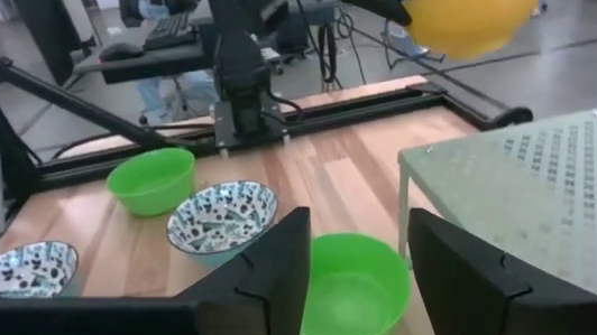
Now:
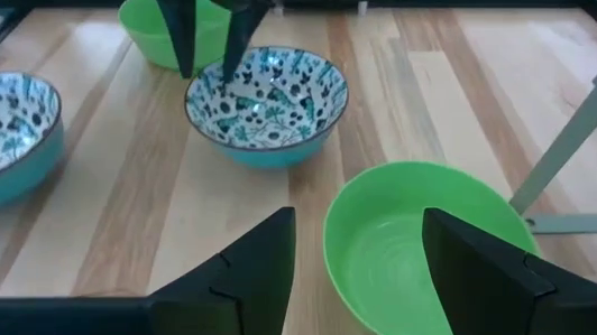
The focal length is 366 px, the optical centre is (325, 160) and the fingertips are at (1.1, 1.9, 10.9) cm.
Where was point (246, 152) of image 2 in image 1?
[214, 255]
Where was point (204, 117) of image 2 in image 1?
[181, 240]
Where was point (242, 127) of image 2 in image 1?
[210, 243]
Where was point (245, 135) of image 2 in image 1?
[212, 248]
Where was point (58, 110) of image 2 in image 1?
[77, 260]
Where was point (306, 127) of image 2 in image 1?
[256, 232]
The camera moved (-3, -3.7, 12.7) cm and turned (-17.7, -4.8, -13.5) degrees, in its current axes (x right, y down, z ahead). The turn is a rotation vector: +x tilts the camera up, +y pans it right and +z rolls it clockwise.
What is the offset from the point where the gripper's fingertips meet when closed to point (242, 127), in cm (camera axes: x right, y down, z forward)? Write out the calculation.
In image 1: (210, 243)
Lens distortion: small, but the point shifts too little to triangulate reliably
Estimated depth ≈ 30.7 cm
Right of the camera = (x − centre x) × depth ÷ focal length = (242 − 325) × 30.7 ÷ 366 = -7.0 cm
Down from the camera = (y − centre y) × depth ÷ focal length = (127 − 160) × 30.7 ÷ 366 = -2.8 cm
Offset = (right, down, depth) − fingertips = (-7.0, -2.8, 30.7) − (1.1, 1.9, 10.9) = (-8.1, -4.7, 19.8) cm
Between the fingers? no
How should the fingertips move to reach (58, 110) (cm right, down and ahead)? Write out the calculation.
In image 1: (77, 260)
Lens distortion: small
Corrected for the turn = (77, 260) rotated by (17.7, 4.8, 13.5) degrees = (119, 90)
Disparity in x = 119 − 58 = 61 px
Pixels from centre = 119 − 325 = -206 px
Depth = (focal length × move right − pixels from centre × move ahead) ÷ disparity = (366 × (-3) − (-206) × 12.7) ÷ 61 = (-1098 − (-2616.2)) ÷ 61 = 1518.2 ÷ 61 = 24.9 cm
Right of the camera ≈ -18.4 cm
Down from the camera ≈ -3.4 cm
Offset = (right, down, depth) − fingertips = (-18.4, -3.4, 24.9) − (1.1, 1.9, 10.9) = (-19.5, -5.3, 14.0) cm
Between the fingers? no
